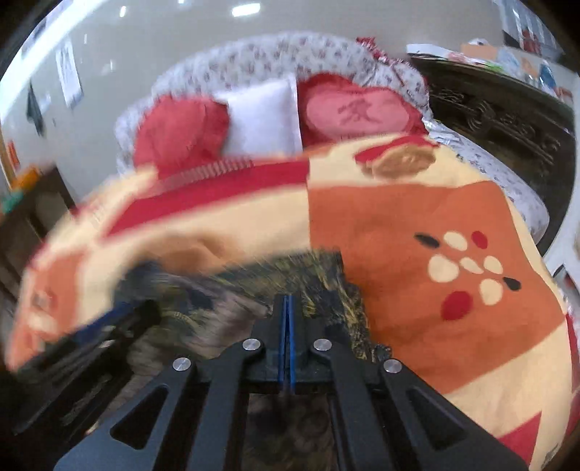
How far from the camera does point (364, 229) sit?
7.89 inches

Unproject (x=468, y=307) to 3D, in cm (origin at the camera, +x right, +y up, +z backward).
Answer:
(16.0, -5.9, -14.7)

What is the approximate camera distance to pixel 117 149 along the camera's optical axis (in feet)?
2.25

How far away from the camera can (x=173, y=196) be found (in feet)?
0.94

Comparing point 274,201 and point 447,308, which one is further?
point 274,201

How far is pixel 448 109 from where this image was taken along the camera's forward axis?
0.70m

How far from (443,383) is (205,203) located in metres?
0.31

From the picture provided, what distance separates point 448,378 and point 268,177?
29.7 centimetres

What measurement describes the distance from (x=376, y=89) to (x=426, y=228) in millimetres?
650

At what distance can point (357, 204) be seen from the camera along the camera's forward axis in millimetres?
217

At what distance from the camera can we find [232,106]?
56.3 centimetres

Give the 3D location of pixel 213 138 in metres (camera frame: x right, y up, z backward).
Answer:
(-0.207, 0.279, -0.524)

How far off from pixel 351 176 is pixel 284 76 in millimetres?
590

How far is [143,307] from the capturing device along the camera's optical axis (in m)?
0.12

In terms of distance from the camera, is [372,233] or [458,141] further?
[458,141]

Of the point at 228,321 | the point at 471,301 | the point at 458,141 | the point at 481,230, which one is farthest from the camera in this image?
the point at 458,141

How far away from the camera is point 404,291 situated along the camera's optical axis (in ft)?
0.56

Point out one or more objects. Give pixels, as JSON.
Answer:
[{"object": "dark carved cabinet", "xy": [508, 120]}, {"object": "dark table", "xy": [28, 217]}]
